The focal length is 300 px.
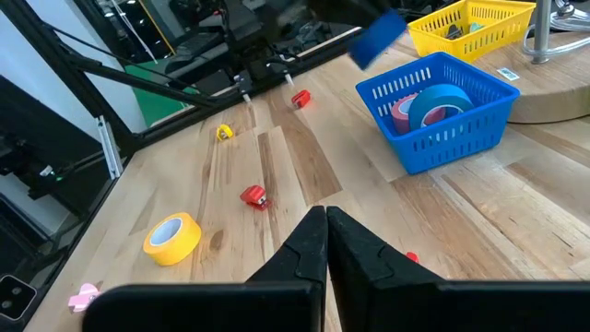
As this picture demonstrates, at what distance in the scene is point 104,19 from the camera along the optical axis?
3.459 meters

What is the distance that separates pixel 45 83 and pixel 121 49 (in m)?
1.174

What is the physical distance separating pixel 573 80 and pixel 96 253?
0.599m

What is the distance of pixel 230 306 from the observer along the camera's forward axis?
3.5 cm

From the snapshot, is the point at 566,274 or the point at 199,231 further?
the point at 199,231

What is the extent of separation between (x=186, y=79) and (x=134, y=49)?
10.675 ft

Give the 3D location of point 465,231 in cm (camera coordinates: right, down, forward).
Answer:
(12.9, 5.1, 23.0)

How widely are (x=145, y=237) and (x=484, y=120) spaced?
42.6 centimetres

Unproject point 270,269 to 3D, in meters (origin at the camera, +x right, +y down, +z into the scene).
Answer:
(-0.006, 0.021, 0.062)

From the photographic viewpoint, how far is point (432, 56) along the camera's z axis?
362 millimetres

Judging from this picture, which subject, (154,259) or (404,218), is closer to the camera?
(404,218)

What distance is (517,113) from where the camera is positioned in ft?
0.949

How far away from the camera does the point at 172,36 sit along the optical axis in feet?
11.670

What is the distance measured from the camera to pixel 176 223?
352 mm

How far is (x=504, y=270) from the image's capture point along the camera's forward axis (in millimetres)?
197

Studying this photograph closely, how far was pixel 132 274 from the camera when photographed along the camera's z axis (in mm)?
352

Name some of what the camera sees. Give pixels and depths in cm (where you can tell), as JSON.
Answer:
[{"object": "blue basket", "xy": [442, 116]}, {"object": "pink roll", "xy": [402, 110], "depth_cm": 33.9}]

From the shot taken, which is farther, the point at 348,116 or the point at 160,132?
the point at 160,132
